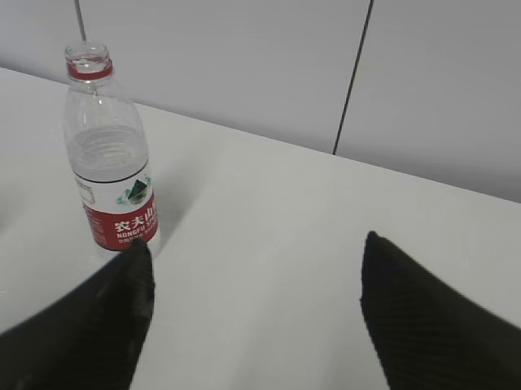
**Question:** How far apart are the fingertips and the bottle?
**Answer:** 9.3 inches

